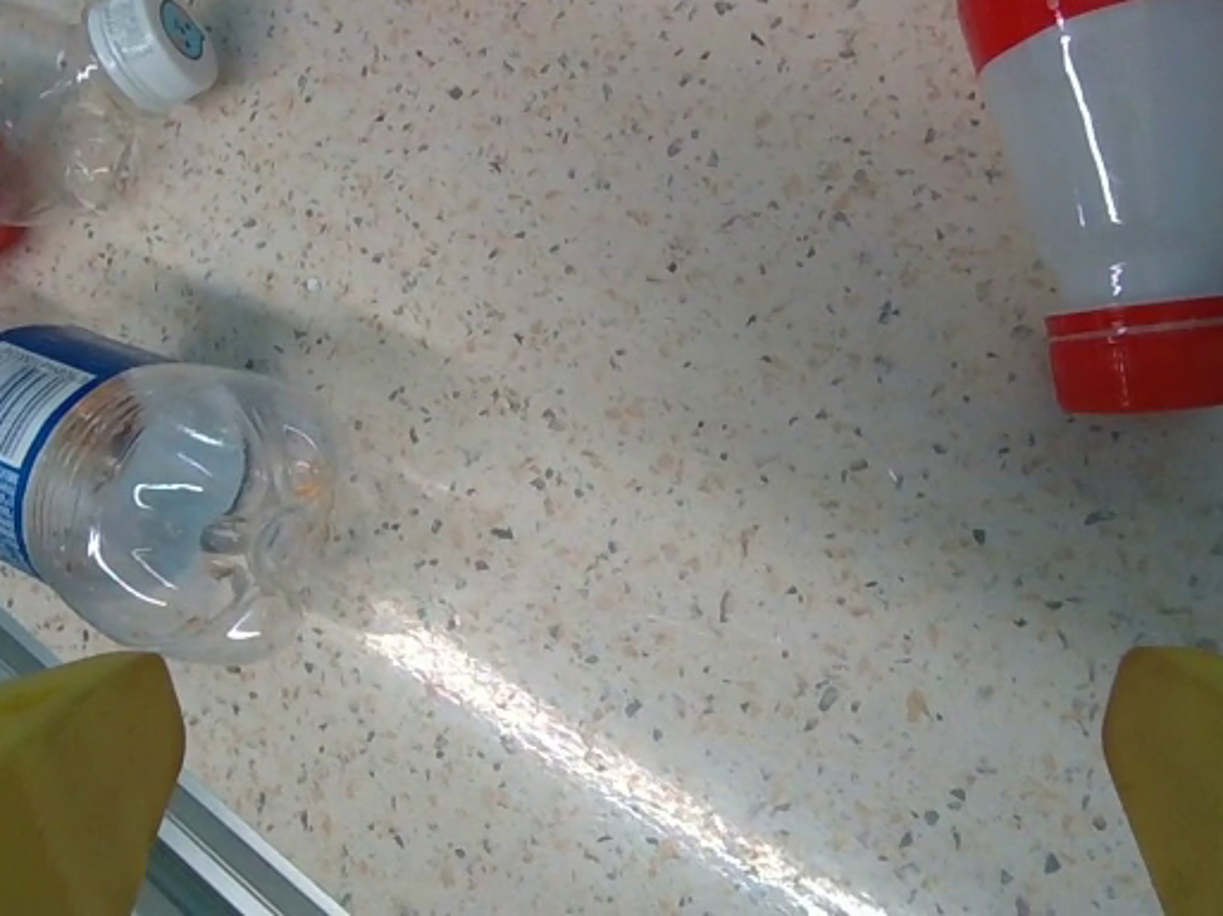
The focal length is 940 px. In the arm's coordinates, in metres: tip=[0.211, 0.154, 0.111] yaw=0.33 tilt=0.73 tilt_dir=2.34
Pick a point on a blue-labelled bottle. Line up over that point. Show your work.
Blue-labelled bottle: at (158, 487)
Spot straight below the gripper: (820, 612)
Error right in the picture ≈ -0.119 m
Error up in the picture ≈ 0.025 m
Picture right, in the arm's axes = (cos(yaw), sin(yaw)) = (cos(0.33), sin(0.33)) = (0.946, 0.324)
Picture up, in the arm's axes = (-sin(yaw), cos(yaw)) = (-0.324, 0.946)
Move = error right · picture right + error up · picture up = -0.119 · (0.946, 0.324) + 0.025 · (-0.324, 0.946) = (-0.121, -0.015) m
New position = tip + move = (0.211, 0.154) + (-0.121, -0.015) = (0.090, 0.139) m
Distance to move = √((-0.121)² + (-0.015)²) = 0.122 m
Lined up to begin with (within 0.02 m)? 0.122 ≥ 0.02, so no
